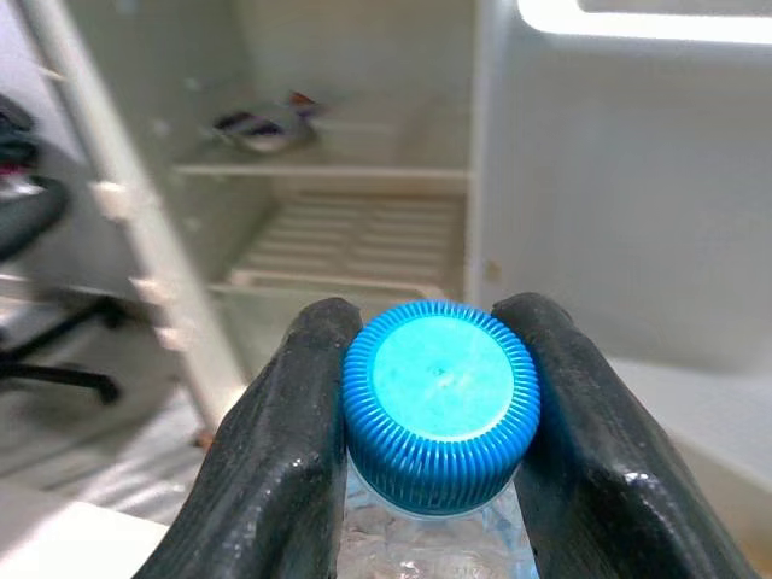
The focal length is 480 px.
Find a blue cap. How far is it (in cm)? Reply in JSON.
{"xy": [440, 386], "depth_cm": 7.0}
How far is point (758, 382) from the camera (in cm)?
30.0
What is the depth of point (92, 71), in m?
0.492
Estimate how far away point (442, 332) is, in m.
0.076
